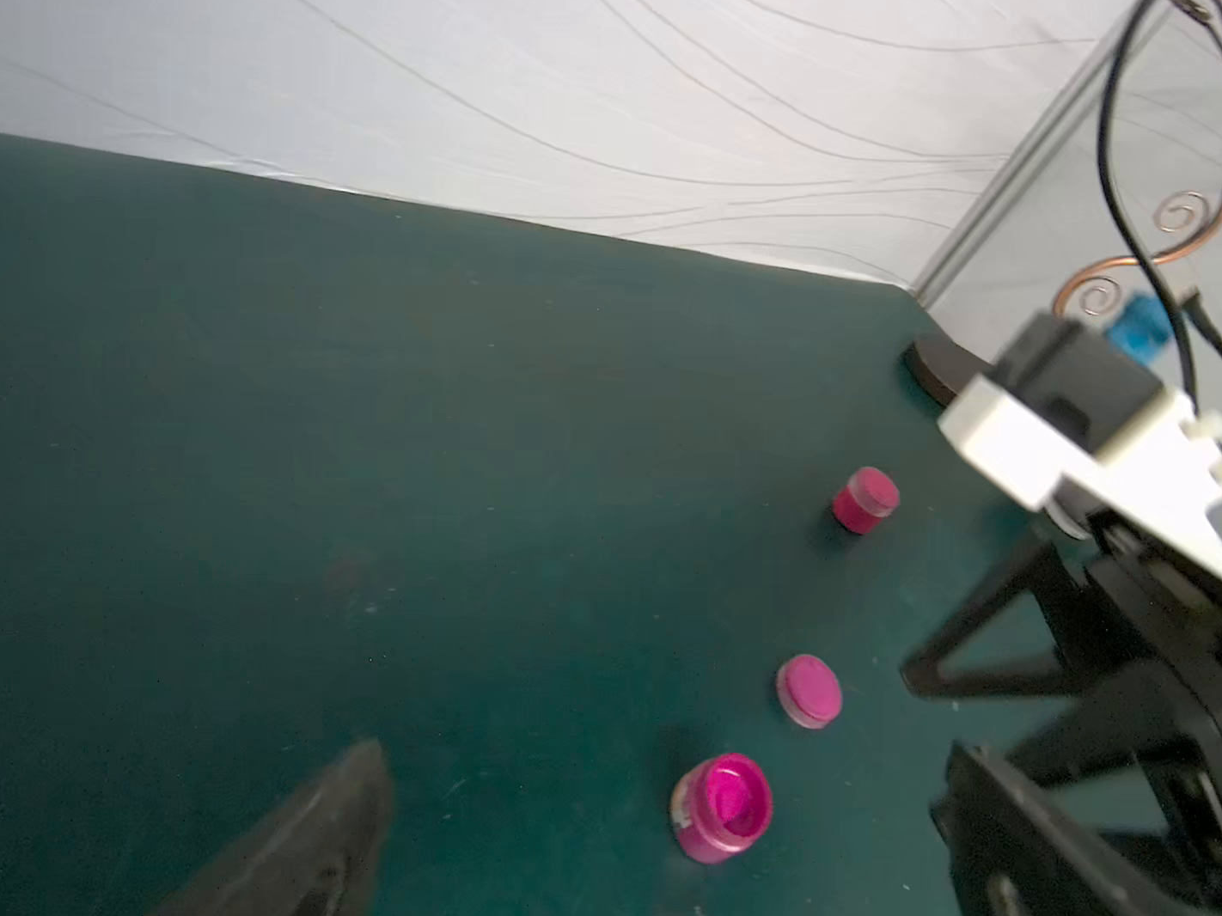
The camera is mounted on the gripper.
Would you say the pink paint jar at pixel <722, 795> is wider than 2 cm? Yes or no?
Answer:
Yes
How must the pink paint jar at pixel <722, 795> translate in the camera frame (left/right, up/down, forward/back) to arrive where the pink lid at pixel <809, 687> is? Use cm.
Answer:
5 cm right; 2 cm up; 7 cm forward
